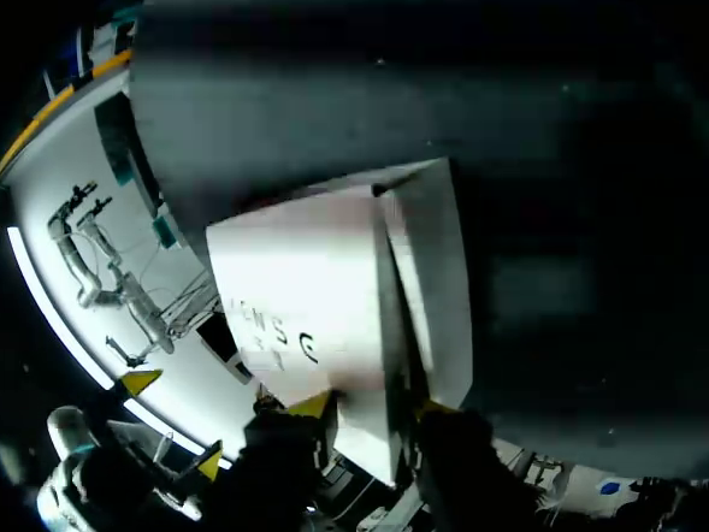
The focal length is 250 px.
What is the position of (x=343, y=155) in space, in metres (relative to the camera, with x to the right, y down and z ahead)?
(-0.005, -0.052, 0.111)

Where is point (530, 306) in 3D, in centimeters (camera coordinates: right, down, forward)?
(7.6, 1.5, 8.9)

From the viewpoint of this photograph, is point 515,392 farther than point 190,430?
No

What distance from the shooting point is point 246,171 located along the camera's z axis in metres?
0.176

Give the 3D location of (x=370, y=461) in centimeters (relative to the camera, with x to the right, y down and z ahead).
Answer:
(0.8, 11.1, 11.3)

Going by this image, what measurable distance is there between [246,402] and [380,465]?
3918 mm

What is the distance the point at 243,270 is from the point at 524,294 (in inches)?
5.80

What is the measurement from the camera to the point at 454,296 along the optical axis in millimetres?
91

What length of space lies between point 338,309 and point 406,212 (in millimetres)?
41

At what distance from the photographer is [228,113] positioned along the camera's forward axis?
0.146 metres

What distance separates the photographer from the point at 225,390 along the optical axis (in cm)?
288.0

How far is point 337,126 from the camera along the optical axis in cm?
10.3

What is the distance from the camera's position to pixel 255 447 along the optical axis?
6.0 cm

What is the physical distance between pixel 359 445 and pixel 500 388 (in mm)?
97

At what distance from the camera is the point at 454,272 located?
9.0cm

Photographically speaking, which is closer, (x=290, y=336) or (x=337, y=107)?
(x=337, y=107)

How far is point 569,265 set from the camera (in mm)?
67

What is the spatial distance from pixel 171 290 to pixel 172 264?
12.12 inches

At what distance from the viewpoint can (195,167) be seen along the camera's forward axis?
0.813 ft

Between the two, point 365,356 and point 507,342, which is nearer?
point 365,356

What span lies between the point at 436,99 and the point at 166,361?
3.381 metres

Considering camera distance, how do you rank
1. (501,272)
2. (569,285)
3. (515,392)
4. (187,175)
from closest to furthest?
(569,285) → (501,272) → (515,392) → (187,175)

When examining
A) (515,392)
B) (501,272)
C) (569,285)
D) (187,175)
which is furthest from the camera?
(187,175)
